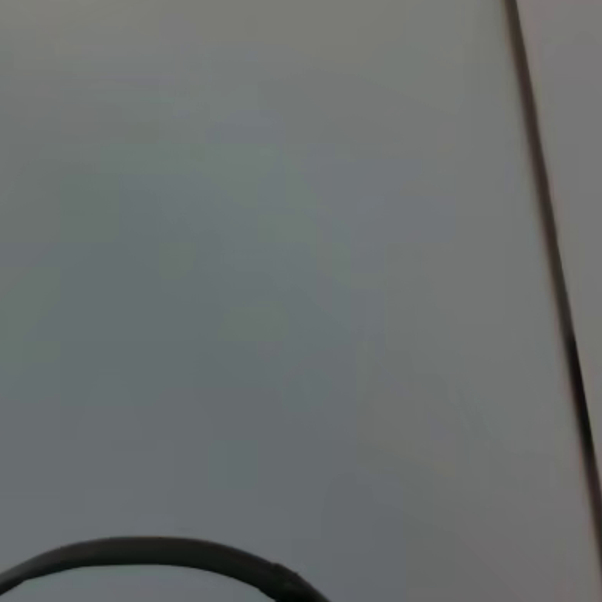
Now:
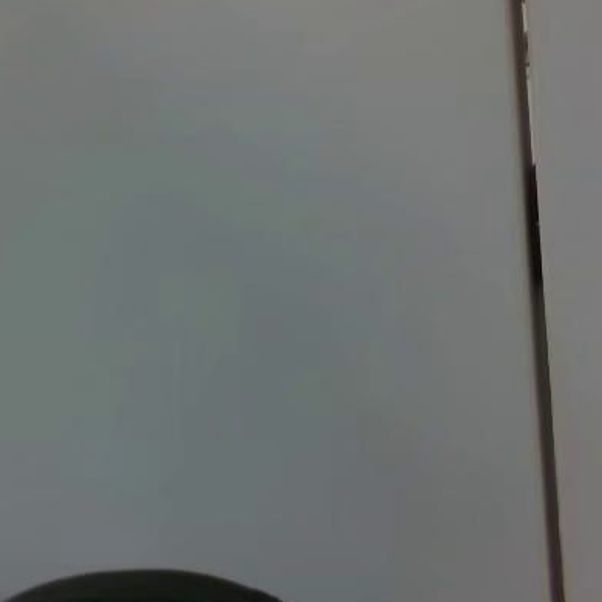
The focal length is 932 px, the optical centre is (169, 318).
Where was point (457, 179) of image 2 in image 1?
[500, 344]
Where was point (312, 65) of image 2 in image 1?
[352, 242]
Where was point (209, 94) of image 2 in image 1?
[257, 271]
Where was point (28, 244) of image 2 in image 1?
[93, 412]
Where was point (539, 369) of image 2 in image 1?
[600, 526]
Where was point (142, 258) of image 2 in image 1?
[202, 423]
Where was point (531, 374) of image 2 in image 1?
[593, 531]
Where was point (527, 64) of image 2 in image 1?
[556, 236]
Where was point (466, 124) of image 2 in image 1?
[504, 292]
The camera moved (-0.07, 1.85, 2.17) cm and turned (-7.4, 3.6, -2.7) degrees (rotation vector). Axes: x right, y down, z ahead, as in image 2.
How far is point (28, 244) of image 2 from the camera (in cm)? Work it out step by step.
Match in image 1: (93, 412)
Lens distortion: small
Without the rotation = (93, 412) rotated by (7.4, -3.6, 2.7) degrees = (33, 286)
Shift in y = 286 - 244 = 42 px
Pixels from centre = 286 - 318 = -32 px
Depth = (focal length * move down - pixels from centre * move ahead) / shift = (932 * 1.85 - (-32) * 2.17) / 42 = (1724.2 - (-69.44)) / 42 = 1793.64 / 42 = 42.7 cm
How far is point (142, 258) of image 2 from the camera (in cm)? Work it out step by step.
Match in image 1: (202, 423)
Lens distortion: small
Without the rotation = (202, 423) rotated by (7.4, -3.6, 2.7) degrees = (141, 302)
Shift in y = 302 - 258 = 44 px
Pixels from centre = 302 - 318 = -16 px
Depth = (focal length * move down - pixels from centre * move ahead) / shift = (932 * 1.85 - (-16) * 2.17) / 44 = (1724.2 - (-34.72)) / 44 = 1758.92 / 44 = 40.0 cm
